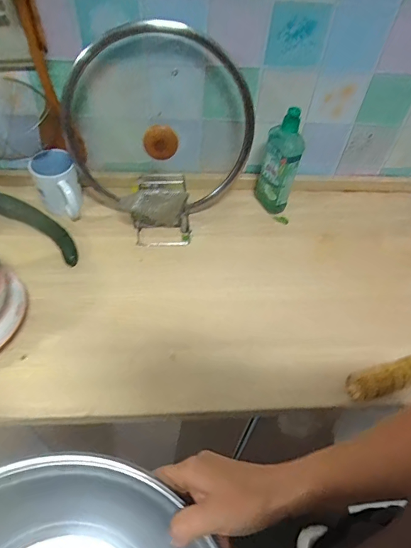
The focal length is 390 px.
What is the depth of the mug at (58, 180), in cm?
74.5
